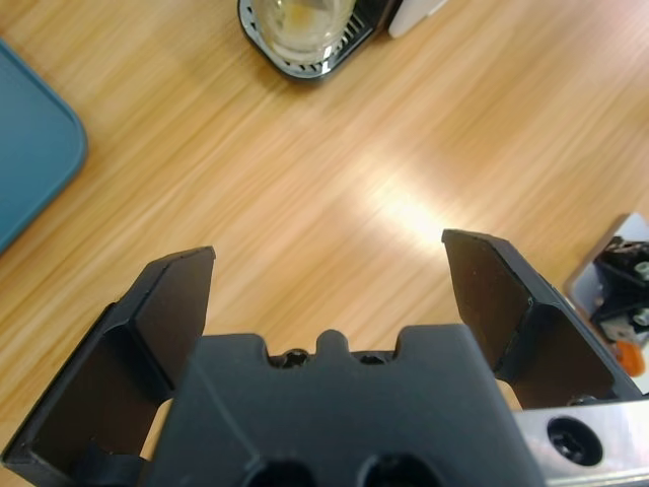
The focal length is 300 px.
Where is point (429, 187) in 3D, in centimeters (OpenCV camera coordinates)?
(8.7, -6.7, 26.7)

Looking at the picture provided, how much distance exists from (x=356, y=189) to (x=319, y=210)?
0.119ft

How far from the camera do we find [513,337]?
8.2cm

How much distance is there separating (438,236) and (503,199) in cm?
7.3

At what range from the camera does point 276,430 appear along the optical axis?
0.147ft

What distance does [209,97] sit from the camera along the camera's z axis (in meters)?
0.23

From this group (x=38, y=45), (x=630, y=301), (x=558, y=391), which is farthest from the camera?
(x=630, y=301)

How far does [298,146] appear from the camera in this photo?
0.25 meters

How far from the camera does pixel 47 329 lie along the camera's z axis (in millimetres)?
225

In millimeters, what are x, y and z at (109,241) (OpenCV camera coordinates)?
(-168, -16, 228)

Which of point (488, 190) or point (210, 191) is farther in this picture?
point (488, 190)

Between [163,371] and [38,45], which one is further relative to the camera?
[38,45]

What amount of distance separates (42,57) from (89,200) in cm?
11.0

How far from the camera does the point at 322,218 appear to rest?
0.25m

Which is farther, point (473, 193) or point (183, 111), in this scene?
point (473, 193)

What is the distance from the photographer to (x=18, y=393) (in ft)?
0.74

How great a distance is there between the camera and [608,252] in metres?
0.28

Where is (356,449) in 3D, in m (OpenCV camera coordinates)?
(0.004, 0.026, 0.042)

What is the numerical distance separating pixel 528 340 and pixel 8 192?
32.4 cm

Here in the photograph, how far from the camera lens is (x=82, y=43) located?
0.702ft

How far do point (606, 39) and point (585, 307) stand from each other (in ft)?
0.89

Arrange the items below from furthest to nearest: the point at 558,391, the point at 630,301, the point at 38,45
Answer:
the point at 630,301, the point at 38,45, the point at 558,391

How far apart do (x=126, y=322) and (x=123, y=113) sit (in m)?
0.22
